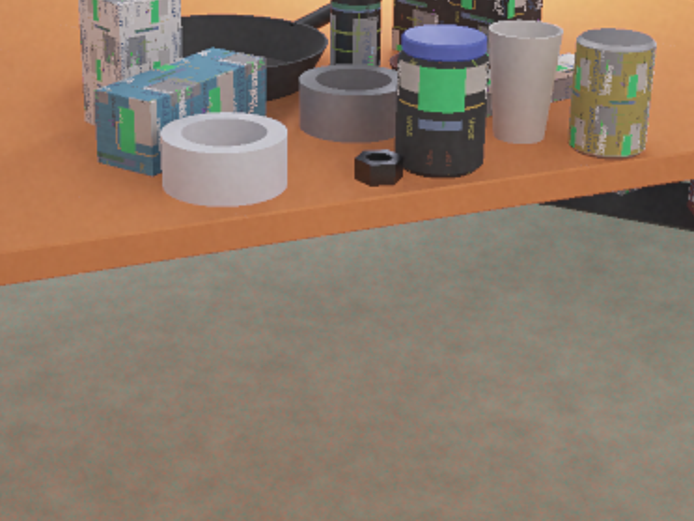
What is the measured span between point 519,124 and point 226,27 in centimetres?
43.9

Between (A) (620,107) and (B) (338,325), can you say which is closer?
(A) (620,107)

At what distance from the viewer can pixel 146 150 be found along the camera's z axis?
116.1 centimetres

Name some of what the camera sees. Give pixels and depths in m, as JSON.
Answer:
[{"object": "can", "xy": [355, 19], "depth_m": 1.322}, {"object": "nut", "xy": [379, 167], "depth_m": 1.150}]

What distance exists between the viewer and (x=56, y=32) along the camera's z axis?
1622 millimetres

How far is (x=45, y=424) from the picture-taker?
2.181 meters

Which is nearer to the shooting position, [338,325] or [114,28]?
[114,28]

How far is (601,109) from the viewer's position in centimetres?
121.1

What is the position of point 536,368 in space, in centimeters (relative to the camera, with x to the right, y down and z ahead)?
(34.4, 19.6, 238.7)

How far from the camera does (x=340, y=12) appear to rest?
1.324 meters

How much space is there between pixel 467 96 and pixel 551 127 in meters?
0.198

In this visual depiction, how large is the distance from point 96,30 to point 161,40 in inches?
2.49

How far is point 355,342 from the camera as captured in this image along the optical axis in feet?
8.087

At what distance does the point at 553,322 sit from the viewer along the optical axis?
2558 millimetres

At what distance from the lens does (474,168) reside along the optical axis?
1.183m

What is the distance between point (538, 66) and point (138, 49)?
0.379m

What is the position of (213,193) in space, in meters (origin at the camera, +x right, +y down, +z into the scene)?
(-0.113, -0.057, 1.103)
